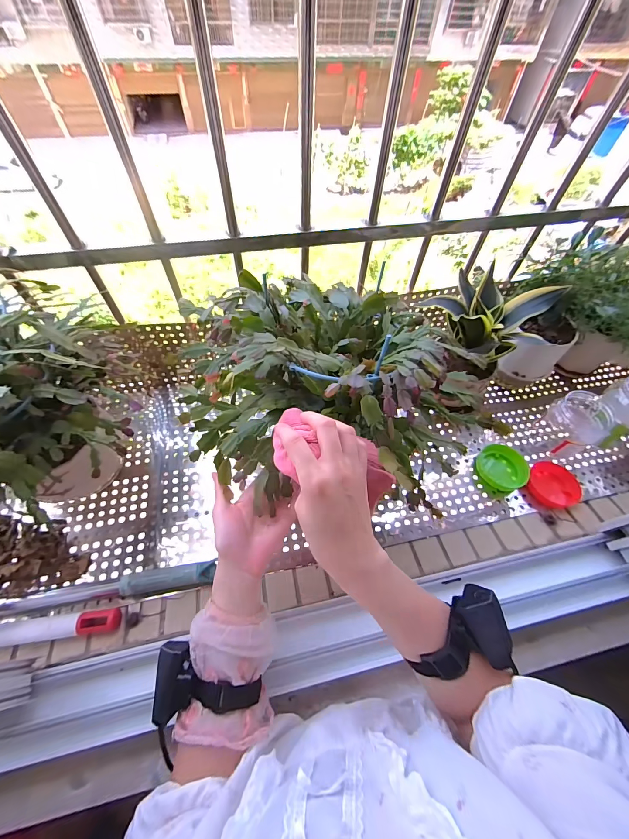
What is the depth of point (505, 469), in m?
0.614
